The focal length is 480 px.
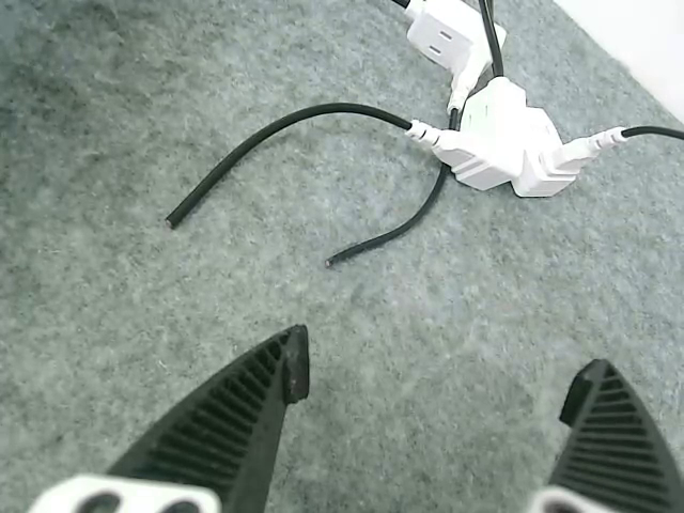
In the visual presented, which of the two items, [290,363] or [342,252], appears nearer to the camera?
[290,363]

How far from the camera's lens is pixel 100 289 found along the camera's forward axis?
0.162 metres

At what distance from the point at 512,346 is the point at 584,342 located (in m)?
0.042

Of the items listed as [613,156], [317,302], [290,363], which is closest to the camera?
[290,363]

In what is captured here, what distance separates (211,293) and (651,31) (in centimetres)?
34.3

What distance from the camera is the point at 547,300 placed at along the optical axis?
0.220 meters

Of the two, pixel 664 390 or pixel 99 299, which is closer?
pixel 99 299

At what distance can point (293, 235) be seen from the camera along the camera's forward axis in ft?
0.604

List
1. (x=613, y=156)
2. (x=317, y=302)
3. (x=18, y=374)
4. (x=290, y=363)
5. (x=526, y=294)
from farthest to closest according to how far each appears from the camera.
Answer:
(x=613, y=156) → (x=526, y=294) → (x=317, y=302) → (x=18, y=374) → (x=290, y=363)

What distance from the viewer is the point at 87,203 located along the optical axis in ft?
0.571

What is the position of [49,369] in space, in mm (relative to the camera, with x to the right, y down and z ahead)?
(-86, 34, 146)

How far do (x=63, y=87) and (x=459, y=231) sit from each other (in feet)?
0.561

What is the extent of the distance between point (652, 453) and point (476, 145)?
0.500ft

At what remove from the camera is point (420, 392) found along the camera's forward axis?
6.91 inches

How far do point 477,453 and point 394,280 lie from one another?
69 millimetres

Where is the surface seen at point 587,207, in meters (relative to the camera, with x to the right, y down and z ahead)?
(0.133, -0.025, 0.260)

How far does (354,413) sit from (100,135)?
14.0cm

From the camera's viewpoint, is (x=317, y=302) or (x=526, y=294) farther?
(x=526, y=294)

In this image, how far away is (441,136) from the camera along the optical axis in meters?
0.211

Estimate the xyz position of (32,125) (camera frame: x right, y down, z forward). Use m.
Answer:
(-0.112, -0.047, 0.179)

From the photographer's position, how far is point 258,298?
0.562 ft

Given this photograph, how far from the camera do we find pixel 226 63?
0.729ft

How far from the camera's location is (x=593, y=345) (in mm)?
220
